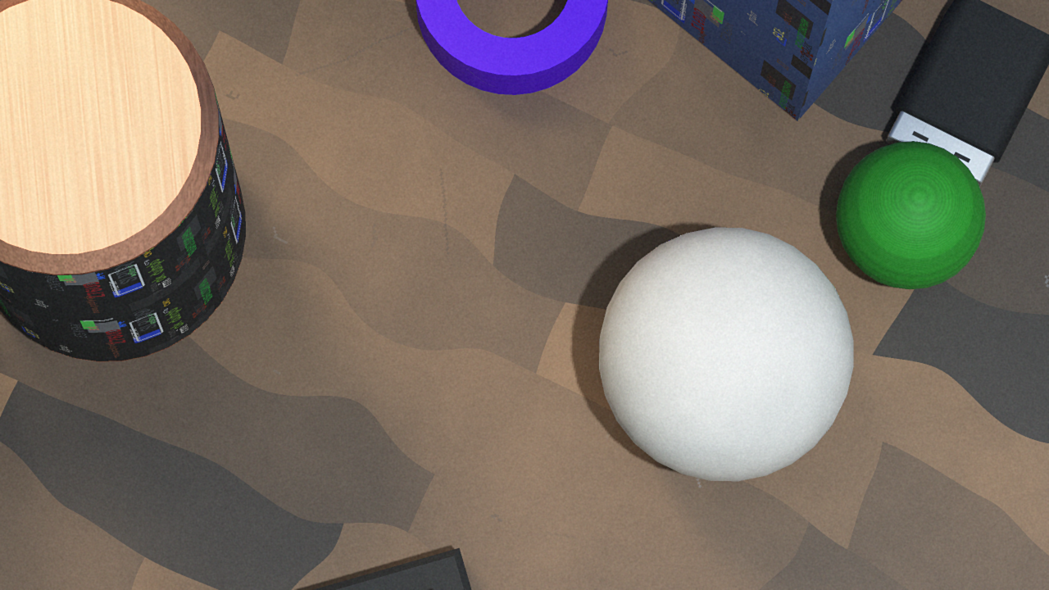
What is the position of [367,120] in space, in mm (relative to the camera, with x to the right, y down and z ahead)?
(-43, -48, 1026)

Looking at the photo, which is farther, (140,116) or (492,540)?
(492,540)

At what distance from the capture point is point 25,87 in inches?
35.94

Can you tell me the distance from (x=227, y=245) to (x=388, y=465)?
77 millimetres

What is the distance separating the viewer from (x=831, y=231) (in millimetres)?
1020

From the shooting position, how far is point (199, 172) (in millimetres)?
910

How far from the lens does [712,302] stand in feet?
3.11

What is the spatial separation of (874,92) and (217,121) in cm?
20.6

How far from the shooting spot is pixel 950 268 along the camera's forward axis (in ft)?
3.25

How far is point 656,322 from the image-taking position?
0.95 m

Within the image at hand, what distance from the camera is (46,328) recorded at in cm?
97.5

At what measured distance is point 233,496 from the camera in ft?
3.29

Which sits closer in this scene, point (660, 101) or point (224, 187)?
point (224, 187)

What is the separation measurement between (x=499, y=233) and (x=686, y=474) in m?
0.09

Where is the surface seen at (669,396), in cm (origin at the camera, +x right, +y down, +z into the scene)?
(3.7, 2.6, 95.0)

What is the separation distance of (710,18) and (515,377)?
0.11 m
